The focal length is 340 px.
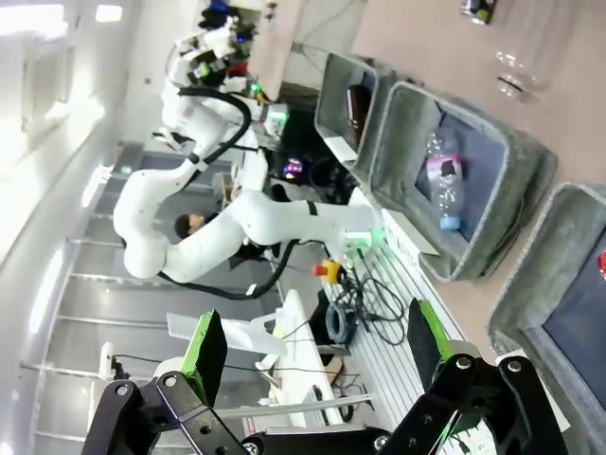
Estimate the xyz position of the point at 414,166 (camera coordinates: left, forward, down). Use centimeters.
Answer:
(-21.1, 62.3, -12.9)

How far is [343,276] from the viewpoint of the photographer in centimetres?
112.6

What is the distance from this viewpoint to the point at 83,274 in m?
3.179

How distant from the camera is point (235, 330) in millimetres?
1149

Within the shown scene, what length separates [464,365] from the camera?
0.095 meters

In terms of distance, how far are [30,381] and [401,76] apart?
10.453 feet

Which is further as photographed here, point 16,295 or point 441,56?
point 16,295

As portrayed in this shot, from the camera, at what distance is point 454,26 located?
53.9 centimetres

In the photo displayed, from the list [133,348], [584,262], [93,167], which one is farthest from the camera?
[93,167]

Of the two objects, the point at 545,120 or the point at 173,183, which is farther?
the point at 173,183

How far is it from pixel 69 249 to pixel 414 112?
3.835 m

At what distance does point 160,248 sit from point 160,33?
5413mm

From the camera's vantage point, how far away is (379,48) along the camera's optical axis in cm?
79.4

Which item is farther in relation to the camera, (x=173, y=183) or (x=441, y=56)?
(x=173, y=183)

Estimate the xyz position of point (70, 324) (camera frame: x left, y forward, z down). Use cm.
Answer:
(219.9, 267.7, 85.0)

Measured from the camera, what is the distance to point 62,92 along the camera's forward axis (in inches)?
97.56

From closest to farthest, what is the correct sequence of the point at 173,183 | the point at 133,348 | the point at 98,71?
1. the point at 173,183
2. the point at 133,348
3. the point at 98,71

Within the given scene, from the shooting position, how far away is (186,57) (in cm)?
70.8

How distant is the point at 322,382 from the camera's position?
3.207 ft

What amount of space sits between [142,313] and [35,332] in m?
1.160

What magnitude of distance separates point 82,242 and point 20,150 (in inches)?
68.72

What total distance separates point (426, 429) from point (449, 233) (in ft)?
1.703

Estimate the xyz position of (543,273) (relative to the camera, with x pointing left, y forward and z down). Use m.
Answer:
(-0.289, 0.344, 0.047)
